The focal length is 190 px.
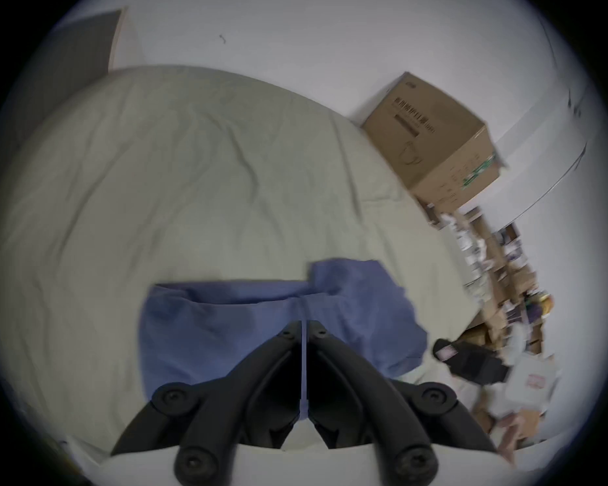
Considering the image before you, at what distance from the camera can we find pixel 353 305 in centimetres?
25.7

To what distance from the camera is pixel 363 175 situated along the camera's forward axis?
1.744 feet

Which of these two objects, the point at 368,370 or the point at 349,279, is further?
the point at 349,279

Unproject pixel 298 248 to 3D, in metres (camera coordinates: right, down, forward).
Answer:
(-0.008, 0.008, 0.270)

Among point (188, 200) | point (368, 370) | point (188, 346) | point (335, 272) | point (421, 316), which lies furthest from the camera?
point (421, 316)

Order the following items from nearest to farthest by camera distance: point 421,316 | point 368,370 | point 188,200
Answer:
1. point 368,370
2. point 188,200
3. point 421,316

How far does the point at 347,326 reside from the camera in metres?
0.234

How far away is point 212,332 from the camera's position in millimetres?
158

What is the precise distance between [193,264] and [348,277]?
215 millimetres

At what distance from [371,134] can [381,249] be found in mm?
902

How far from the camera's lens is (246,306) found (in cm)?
18.5

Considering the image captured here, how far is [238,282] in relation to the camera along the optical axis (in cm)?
20.3

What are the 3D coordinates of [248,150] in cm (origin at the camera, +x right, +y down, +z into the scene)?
(-11.1, -18.5, 33.4)

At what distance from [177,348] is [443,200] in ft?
3.800

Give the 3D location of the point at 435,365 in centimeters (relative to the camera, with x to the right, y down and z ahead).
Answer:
(29.1, 26.9, 28.3)

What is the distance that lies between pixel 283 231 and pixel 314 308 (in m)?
0.120

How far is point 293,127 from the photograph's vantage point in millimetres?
492

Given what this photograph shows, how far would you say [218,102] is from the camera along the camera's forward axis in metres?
0.394

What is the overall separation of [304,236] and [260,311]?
0.454 feet

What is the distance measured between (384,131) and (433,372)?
1.088 m

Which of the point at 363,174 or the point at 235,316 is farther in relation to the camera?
the point at 363,174

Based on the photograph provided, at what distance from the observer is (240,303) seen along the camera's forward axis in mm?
191

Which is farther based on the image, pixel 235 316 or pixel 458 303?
pixel 458 303
